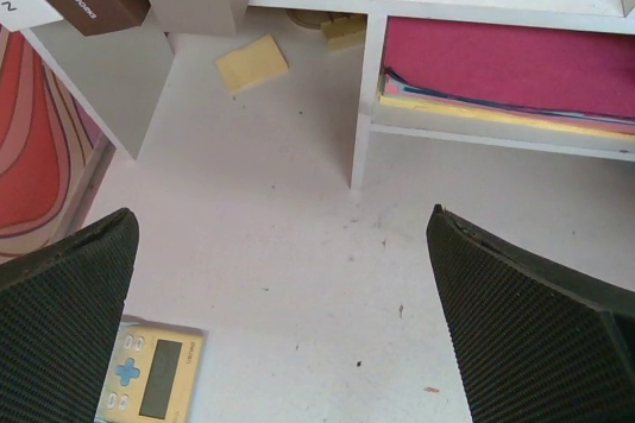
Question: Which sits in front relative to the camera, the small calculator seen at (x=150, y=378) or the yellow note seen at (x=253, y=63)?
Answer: The small calculator, by the look of it.

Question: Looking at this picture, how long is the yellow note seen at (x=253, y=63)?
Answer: It measures roughly 7.5 centimetres.

